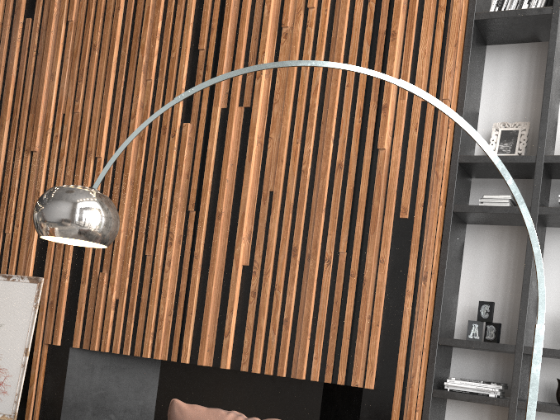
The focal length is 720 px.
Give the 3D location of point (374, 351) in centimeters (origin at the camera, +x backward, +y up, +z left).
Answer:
(-386, -77, -51)

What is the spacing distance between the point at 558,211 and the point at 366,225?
1036mm

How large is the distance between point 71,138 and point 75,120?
122mm

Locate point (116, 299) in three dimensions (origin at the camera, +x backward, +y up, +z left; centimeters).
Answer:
(-480, -59, 107)

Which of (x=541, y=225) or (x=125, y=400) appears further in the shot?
(x=125, y=400)

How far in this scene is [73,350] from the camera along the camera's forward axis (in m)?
4.93

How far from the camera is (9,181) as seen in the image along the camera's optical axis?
215 inches

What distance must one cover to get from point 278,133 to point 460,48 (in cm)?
115

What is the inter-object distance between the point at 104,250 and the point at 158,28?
4.93ft

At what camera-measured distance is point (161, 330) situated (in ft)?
14.9

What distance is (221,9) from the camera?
488 centimetres

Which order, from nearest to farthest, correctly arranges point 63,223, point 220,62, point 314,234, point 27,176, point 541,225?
point 63,223 → point 541,225 → point 314,234 → point 220,62 → point 27,176

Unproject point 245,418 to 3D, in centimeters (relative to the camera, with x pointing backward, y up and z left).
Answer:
(-312, -92, 16)

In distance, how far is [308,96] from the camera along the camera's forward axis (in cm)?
444

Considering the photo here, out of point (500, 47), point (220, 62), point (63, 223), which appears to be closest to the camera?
point (63, 223)

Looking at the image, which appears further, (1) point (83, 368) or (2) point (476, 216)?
(1) point (83, 368)

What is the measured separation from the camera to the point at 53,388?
492 cm

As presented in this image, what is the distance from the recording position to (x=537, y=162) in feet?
12.7

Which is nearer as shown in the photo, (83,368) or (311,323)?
(311,323)

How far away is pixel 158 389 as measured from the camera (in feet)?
16.5

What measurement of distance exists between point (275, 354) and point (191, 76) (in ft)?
6.26

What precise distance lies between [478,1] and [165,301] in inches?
101

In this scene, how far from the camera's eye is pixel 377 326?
3.89m
